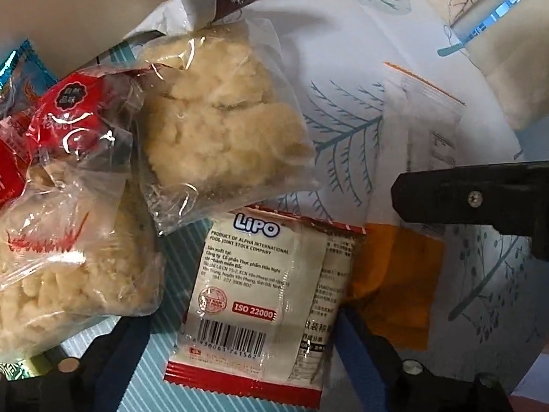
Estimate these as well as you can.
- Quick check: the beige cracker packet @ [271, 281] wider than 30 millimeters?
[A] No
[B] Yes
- B
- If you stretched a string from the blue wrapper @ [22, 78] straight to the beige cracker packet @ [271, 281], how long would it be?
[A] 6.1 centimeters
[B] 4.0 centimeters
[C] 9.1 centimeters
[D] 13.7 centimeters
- D
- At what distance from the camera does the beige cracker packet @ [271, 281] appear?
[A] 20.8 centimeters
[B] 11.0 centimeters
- B
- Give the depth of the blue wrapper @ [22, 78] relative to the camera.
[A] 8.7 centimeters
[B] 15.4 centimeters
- A
